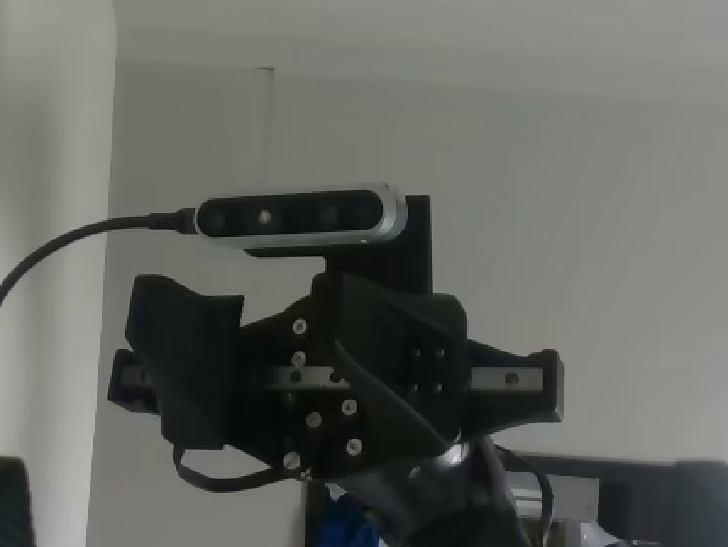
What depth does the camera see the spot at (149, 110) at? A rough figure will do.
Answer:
approx. 64 cm
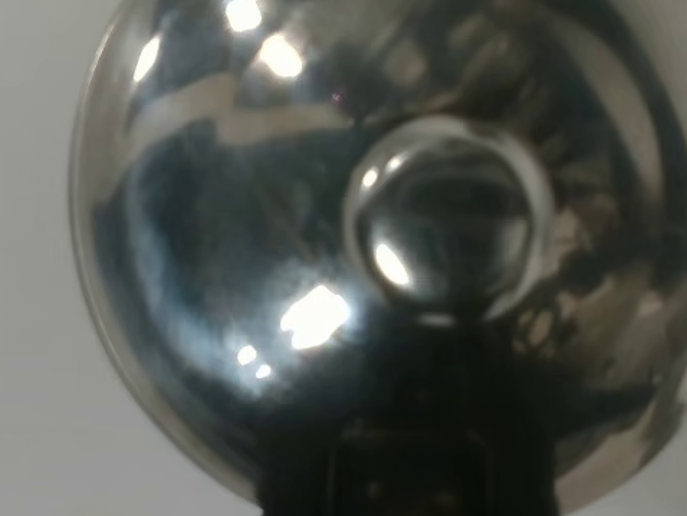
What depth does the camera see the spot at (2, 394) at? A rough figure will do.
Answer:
approx. 28 cm
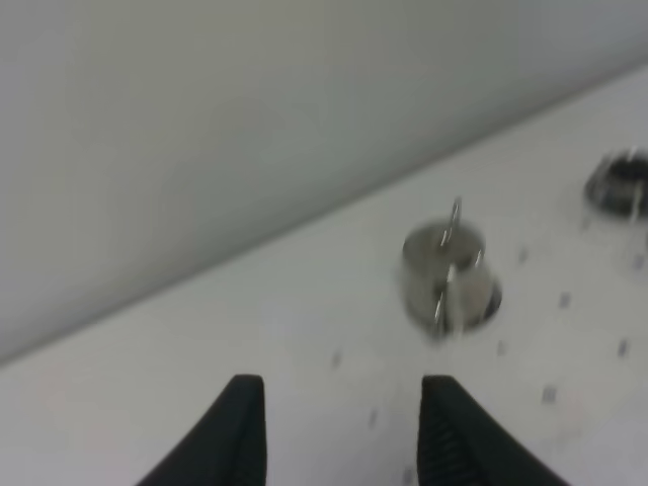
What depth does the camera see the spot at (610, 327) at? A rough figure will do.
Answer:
approx. 50 cm
